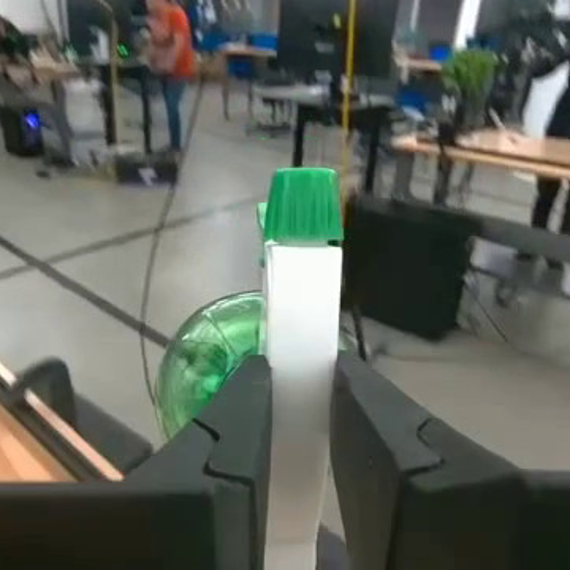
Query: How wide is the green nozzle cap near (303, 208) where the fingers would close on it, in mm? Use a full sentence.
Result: The green nozzle cap near (303, 208) has a width of 15 millimeters.
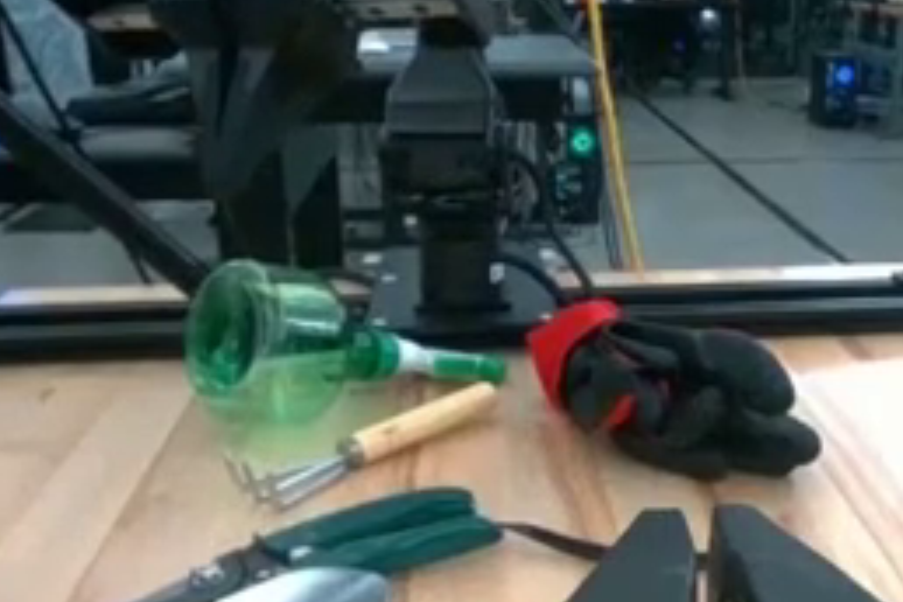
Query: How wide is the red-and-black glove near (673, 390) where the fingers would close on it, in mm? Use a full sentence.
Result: The red-and-black glove near (673, 390) has a width of 74 millimeters.
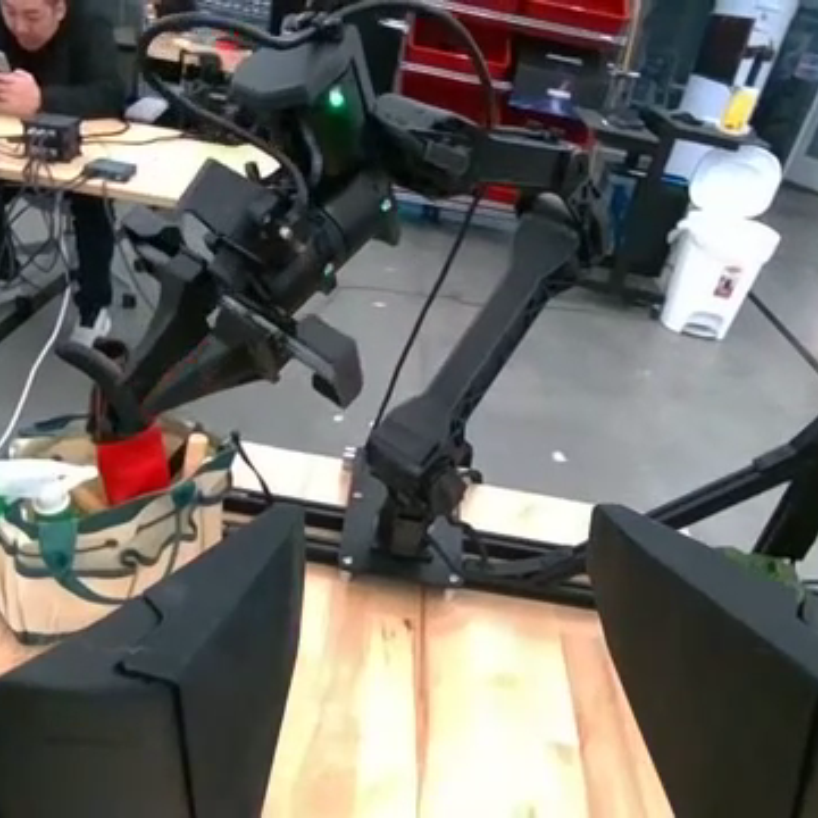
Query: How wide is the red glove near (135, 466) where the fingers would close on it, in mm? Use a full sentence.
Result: The red glove near (135, 466) has a width of 55 millimeters.
